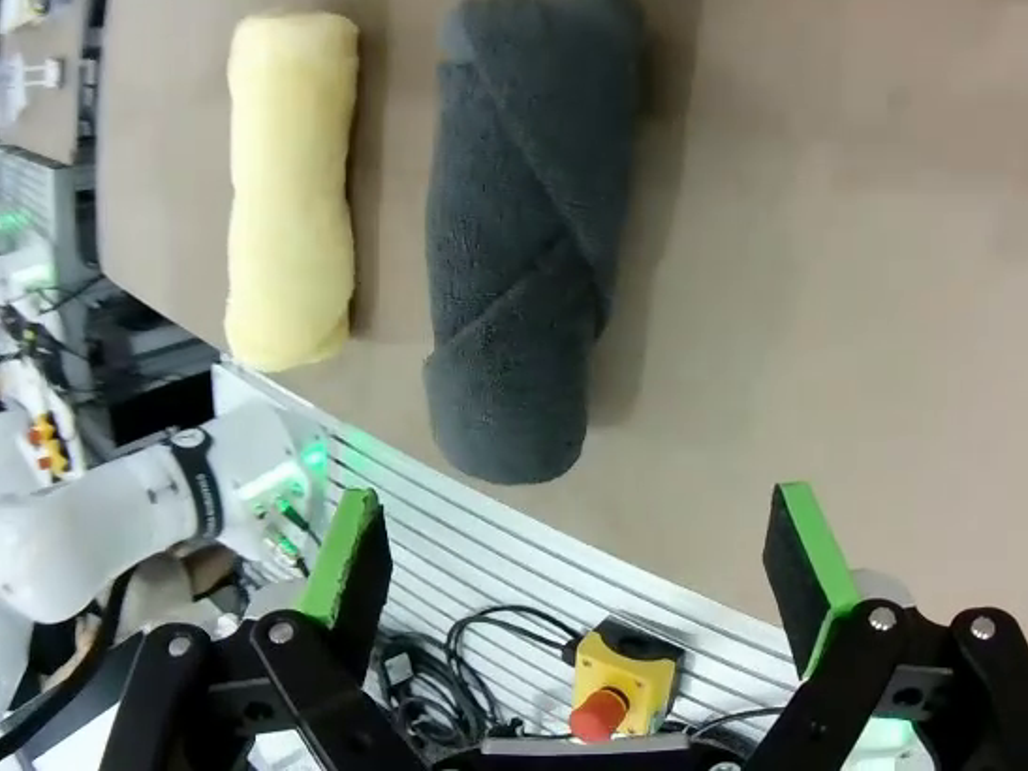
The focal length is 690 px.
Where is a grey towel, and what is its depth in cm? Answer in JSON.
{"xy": [527, 224], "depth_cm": 26.5}
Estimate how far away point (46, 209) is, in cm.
129.2
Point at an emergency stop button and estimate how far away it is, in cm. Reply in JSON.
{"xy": [611, 698], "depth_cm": 49.5}
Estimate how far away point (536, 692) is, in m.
0.639
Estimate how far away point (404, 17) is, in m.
0.356
